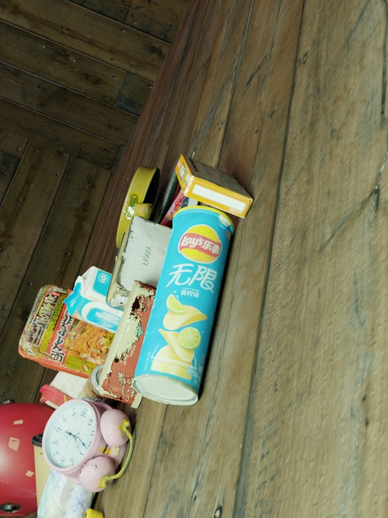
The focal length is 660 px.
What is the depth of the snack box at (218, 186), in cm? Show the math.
Edges: (174, 169), (252, 203)
Physical size parallel to the image plane: about 10.3 cm
Apparent size = sqrt((252 - 174)^2 + (203 - 169)^2) = 85 px
Distance from the camera = focal length * physical size / apparent size = 660 * 10.3 / 85 = 80.0 cm
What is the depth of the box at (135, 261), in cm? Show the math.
Edges: (149, 220), (123, 307)
Physical size parallel to the image plane: about 14.8 cm
Apparent size = sqrt((149 - 123)^2 + (307 - 220)^2) = 91 px
Distance from the camera = focal length * physical size / apparent size = 660 * 14.8 / 91 = 107.3 cm
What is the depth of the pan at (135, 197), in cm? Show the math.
Edges: (146, 166), (119, 247)
Physical size parallel to the image plane: about 17.6 cm
Apparent size = sqrt((146 - 119)^2 + (247 - 166)^2) = 85 px
Distance from the camera = focal length * physical size / apparent size = 660 * 17.6 / 85 = 136.7 cm
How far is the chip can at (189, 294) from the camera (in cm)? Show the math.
Edges: (210, 207), (161, 403)
Physical size parallel to the image plane: about 21.8 cm
Apparent size = sqrt((210 - 161)^2 + (403 - 207)^2) = 202 px
Distance from the camera = focal length * physical size / apparent size = 660 * 21.8 / 202 = 71.2 cm
